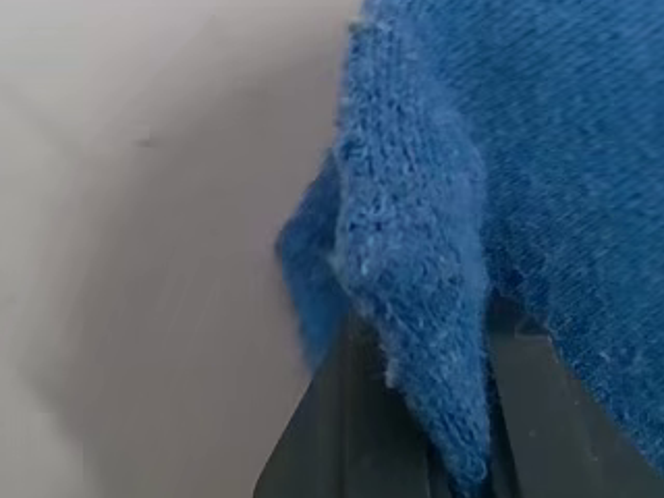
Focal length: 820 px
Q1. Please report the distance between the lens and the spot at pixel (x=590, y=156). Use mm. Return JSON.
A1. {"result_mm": 104}

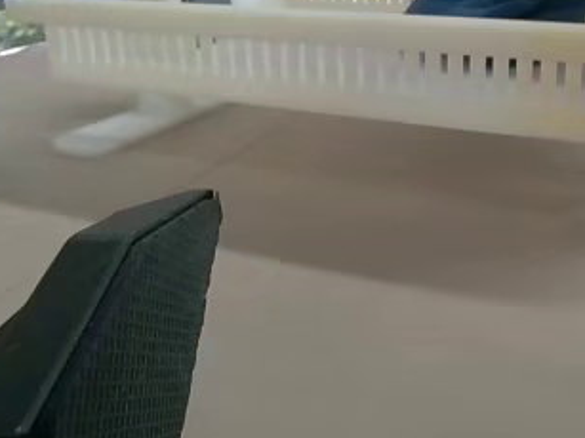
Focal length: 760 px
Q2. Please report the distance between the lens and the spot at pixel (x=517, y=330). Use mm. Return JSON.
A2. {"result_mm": 247}

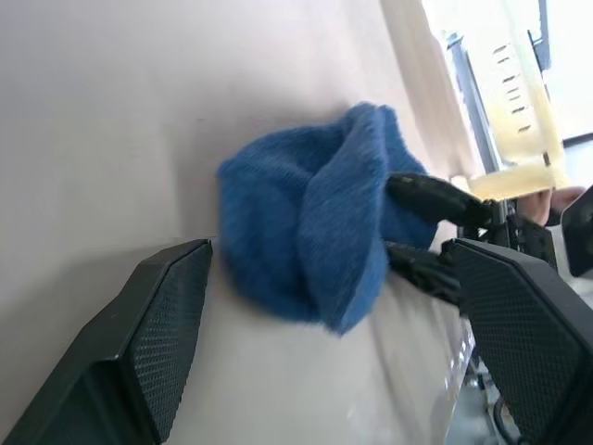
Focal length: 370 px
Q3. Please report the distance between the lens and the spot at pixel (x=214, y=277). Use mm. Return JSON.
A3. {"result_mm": 100}

